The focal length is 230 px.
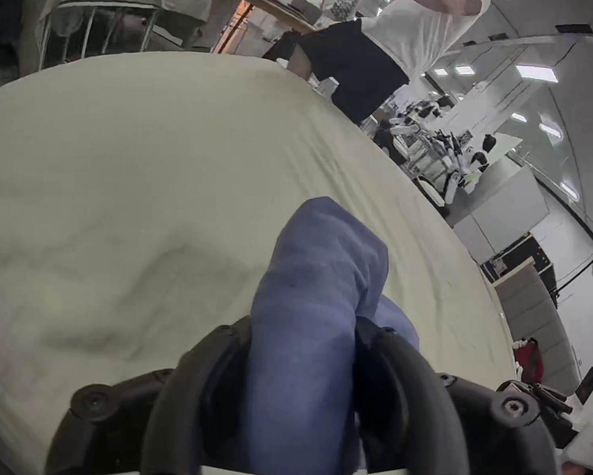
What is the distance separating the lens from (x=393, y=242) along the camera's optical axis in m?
0.411

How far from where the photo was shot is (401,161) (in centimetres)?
336.2

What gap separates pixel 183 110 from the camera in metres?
0.251

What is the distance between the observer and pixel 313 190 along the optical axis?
0.332 metres

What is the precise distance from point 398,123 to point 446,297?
151.05 inches

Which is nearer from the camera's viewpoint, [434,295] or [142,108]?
[142,108]

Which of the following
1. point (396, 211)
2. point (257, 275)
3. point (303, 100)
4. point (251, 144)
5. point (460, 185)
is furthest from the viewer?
point (460, 185)

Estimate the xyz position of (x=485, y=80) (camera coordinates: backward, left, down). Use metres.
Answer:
(-3.504, -4.809, -3.942)

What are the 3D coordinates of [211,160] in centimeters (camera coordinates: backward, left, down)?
(-23.4, 9.6, -8.5)

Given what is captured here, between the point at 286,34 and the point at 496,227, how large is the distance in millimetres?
3851

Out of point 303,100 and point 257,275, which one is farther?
point 303,100

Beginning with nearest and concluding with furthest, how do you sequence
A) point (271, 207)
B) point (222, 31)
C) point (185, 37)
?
point (271, 207) < point (185, 37) < point (222, 31)

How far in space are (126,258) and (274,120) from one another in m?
0.372

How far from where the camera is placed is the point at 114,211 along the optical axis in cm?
13.8

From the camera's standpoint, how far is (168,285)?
0.141 meters

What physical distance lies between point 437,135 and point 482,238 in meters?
1.770

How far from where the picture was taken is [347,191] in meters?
0.409

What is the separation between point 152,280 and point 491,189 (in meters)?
3.924

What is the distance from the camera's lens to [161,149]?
0.647ft

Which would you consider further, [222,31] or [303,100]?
[222,31]

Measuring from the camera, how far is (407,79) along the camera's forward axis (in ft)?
2.587

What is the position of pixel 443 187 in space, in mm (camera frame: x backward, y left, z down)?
(-2900, -2198, -723)

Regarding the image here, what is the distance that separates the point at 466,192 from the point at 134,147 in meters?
4.154
